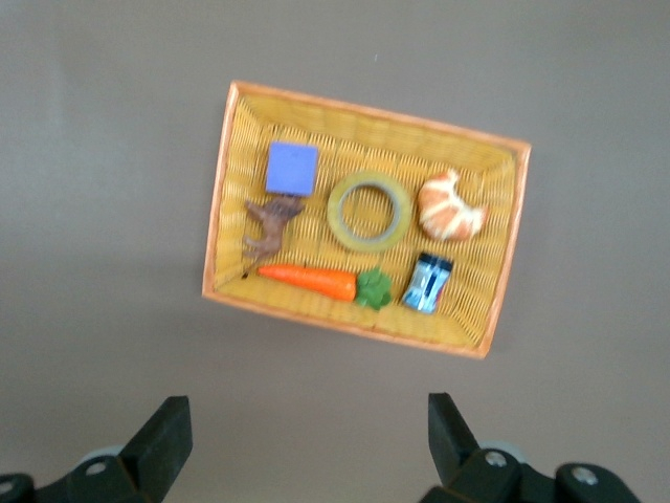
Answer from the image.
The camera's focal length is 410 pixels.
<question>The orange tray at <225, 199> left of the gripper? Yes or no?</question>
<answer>Yes</answer>
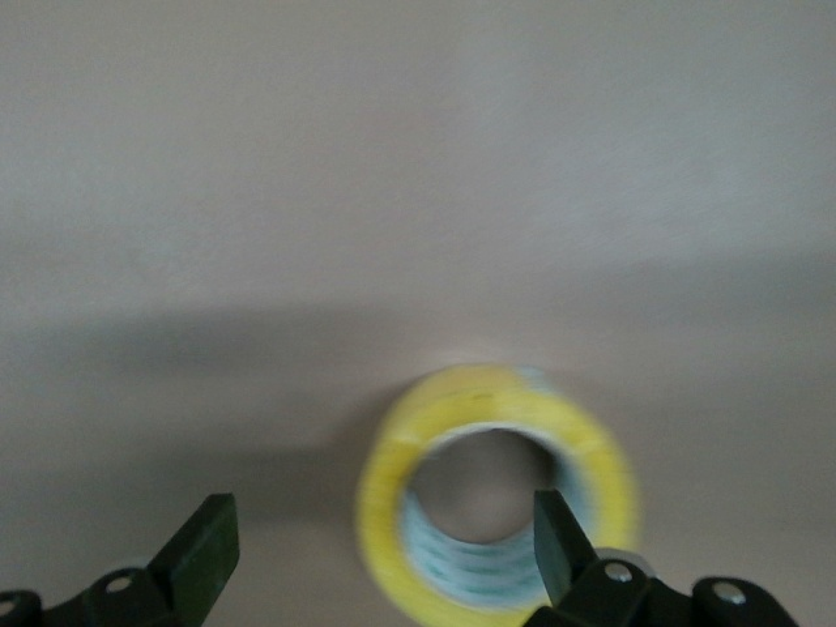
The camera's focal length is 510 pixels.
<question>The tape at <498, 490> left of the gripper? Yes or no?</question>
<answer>No</answer>
